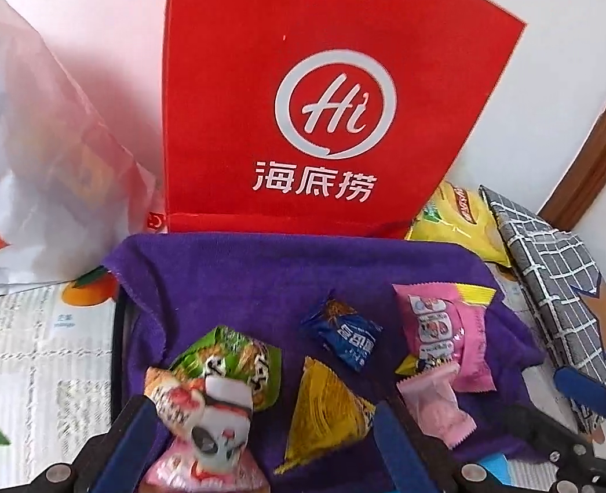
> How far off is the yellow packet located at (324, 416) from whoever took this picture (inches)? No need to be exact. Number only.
7
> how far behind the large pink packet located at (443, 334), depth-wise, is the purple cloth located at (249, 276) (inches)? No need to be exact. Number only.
2
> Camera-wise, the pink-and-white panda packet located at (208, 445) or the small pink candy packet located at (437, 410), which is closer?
pink-and-white panda packet
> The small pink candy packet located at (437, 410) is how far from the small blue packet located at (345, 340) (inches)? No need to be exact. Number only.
4
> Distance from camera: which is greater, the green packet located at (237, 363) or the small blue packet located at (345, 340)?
small blue packet
